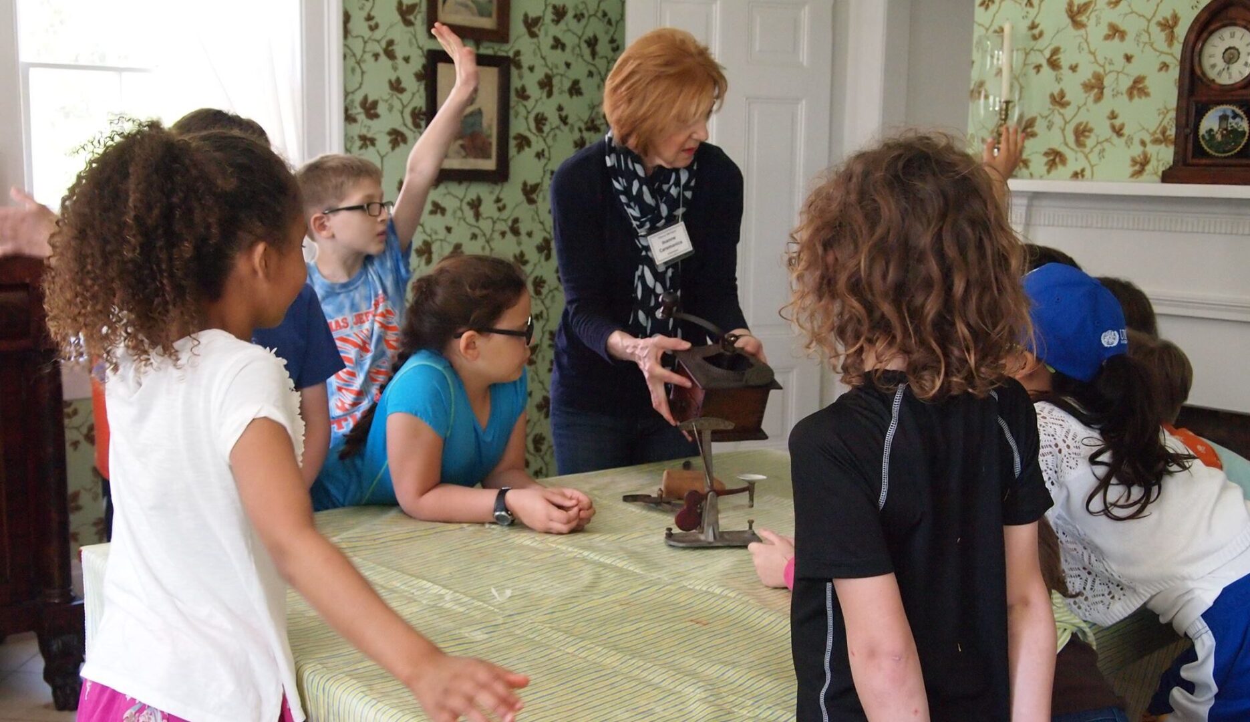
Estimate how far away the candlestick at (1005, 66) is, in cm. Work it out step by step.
Edge pixels: (1008, 22), (1005, 101)
Physical size: about 28.4 cm
Apparent size = sqrt((1008 - 1005)^2 + (101 - 22)^2) = 79 px
Focal length: about 1160 px
Distance from the camera = focal length * physical size / apparent size = 1160 * 28.4 / 79 = 417.0 cm
